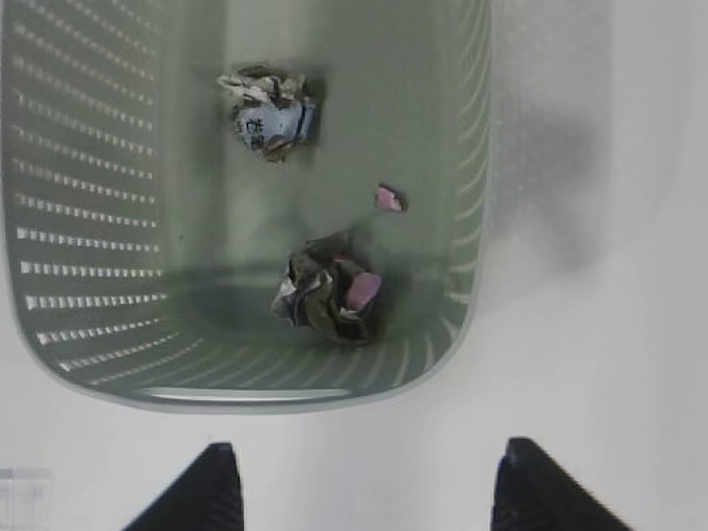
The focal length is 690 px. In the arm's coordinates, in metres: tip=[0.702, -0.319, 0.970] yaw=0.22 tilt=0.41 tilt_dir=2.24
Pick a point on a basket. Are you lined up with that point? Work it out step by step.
Basket: at (461, 169)
Going straight down, the gripper lands at: (410, 384)
Error right in the image ~ 0.012 m
Error up in the image ~ 0.074 m
Image right, in the arm's axes = (cos(yaw), sin(yaw)) = (cos(0.22), sin(0.22)) = (0.976, 0.218)
Image up, in the arm's axes = (-sin(yaw), cos(yaw)) = (-0.218, 0.976)
Move = error right * image right + error up * image up = 0.012 * (0.976, 0.218) + 0.074 * (-0.218, 0.976) = (-0.004, 0.075) m
New position = tip + move = (0.702, -0.319) + (-0.004, 0.075) = (0.698, -0.244) m
Length of the move = sqrt((-0.004)**2 + 0.075**2) = 0.075 m
Lined up (within 0.02 m)? 0.075 >= 0.02, so no
